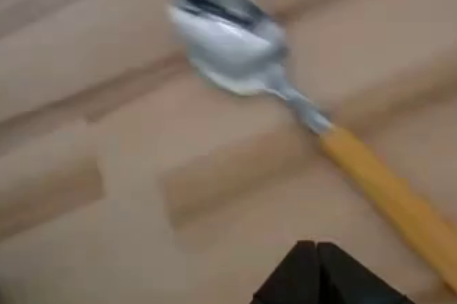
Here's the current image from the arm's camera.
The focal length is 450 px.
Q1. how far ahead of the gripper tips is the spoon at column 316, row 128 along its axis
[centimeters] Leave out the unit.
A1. 10.7

